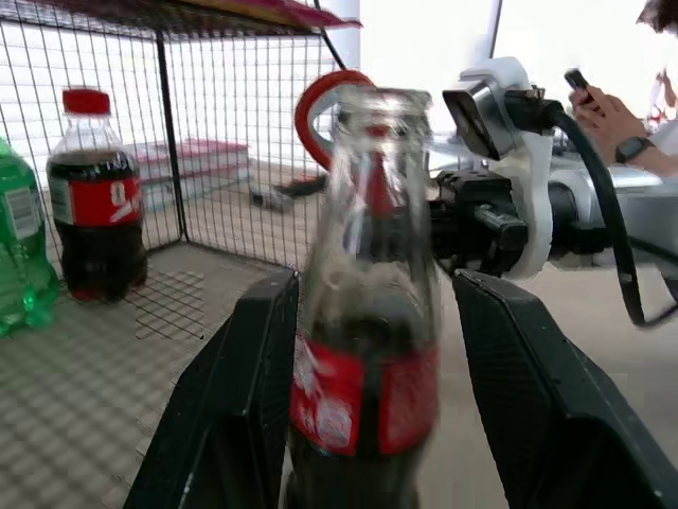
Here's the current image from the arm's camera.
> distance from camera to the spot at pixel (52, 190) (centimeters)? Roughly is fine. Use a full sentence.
The spot at pixel (52, 190) sits 29 cm from the camera.
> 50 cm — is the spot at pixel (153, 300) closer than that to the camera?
Yep
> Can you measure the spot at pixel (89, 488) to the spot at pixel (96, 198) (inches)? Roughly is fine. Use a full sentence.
Measured in 3D, the distance from the spot at pixel (89, 488) to the spot at pixel (96, 198) is 8 in.
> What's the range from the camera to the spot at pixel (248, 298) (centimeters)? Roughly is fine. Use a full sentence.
Looking through the camera, the spot at pixel (248, 298) is about 8 cm away.
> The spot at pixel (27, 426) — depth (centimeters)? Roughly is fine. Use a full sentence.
Looking through the camera, the spot at pixel (27, 426) is about 21 cm away.
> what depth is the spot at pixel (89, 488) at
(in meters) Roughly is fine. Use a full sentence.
In this image, the depth of the spot at pixel (89, 488) is roughly 0.18 m.
